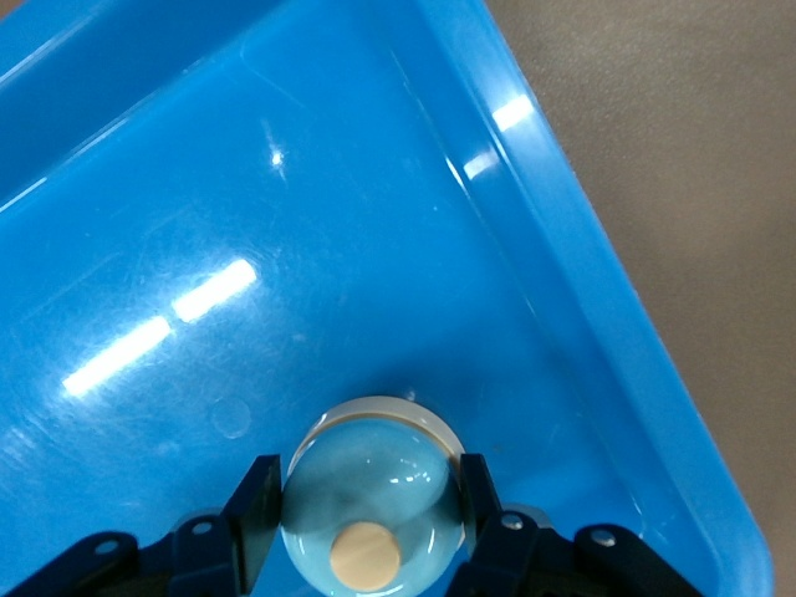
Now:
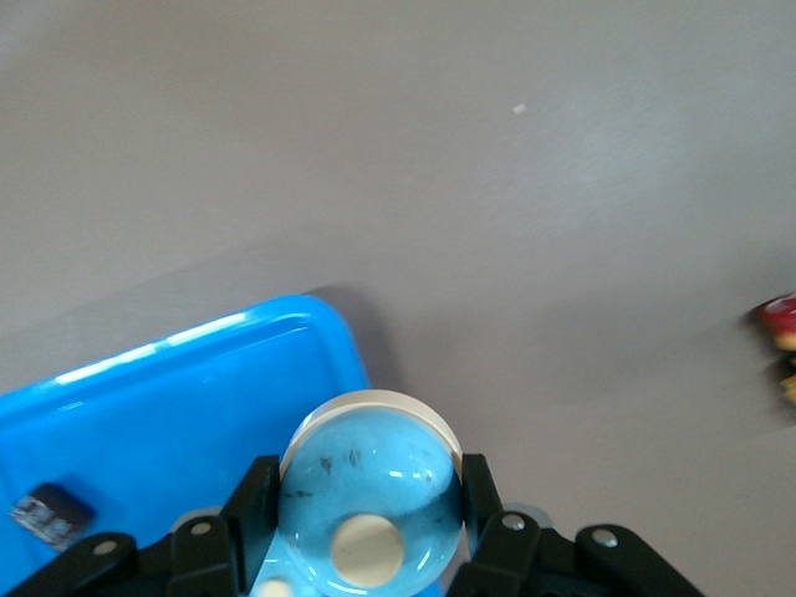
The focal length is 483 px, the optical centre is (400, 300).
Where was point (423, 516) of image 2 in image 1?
moved
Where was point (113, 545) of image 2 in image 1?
on the gripper
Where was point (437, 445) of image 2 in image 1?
moved
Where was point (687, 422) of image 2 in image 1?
out of view
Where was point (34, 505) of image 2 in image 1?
out of view
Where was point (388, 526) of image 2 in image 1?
moved
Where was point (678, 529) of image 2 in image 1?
out of view
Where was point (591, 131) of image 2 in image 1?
out of view
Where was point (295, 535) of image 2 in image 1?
moved
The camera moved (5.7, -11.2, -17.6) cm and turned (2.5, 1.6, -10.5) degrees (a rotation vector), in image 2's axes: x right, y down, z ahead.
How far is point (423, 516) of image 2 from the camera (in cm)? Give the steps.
In image 1: it moved, so can't triangulate
Estimated depth ≈ 13.5 cm
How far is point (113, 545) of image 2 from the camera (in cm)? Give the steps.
In image 1: it moves with the camera, so can't triangulate
Estimated depth ≈ 10.4 cm
